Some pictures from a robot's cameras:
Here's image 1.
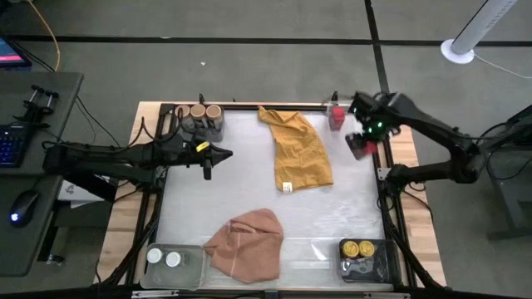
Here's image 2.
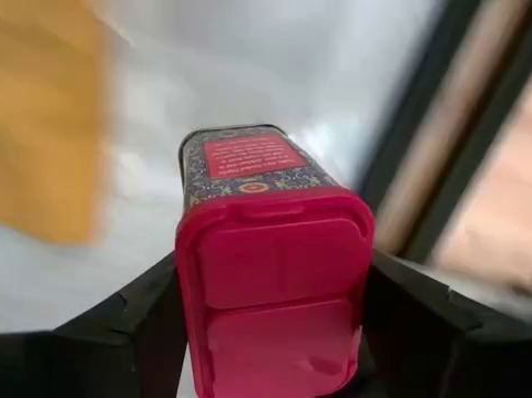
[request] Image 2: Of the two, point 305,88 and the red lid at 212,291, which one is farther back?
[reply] Point 305,88
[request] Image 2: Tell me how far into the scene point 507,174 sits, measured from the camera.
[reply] 27.6 centimeters
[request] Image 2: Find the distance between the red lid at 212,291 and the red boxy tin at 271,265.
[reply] 1.5 centimeters
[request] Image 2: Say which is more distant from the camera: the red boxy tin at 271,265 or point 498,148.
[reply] Point 498,148
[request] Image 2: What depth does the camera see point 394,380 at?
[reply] 8.2 centimeters
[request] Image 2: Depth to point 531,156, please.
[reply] 27.4 centimeters
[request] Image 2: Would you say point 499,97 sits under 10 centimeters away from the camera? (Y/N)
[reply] N
